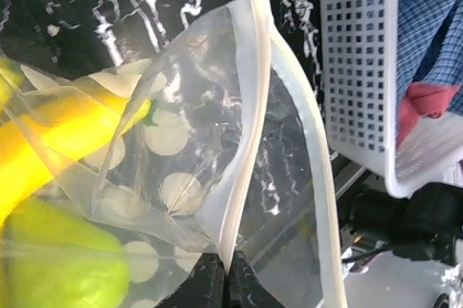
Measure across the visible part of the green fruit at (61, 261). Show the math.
Physical size ~ 6.5 cm
Opposite edges: (7, 261), (125, 261)
Size in pixels = 125 - 7 = 118 px
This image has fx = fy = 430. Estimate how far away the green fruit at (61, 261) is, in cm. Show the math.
Depth = focal length * physical size / size in pixels = 430 * 6.5 / 118 = 23.7 cm
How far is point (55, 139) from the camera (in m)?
0.23
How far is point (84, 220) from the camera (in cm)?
25.4
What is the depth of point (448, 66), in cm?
42.7
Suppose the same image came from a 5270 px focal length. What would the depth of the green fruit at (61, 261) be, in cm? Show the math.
Depth = focal length * physical size / size in pixels = 5270 * 6.5 / 118 = 290.3 cm
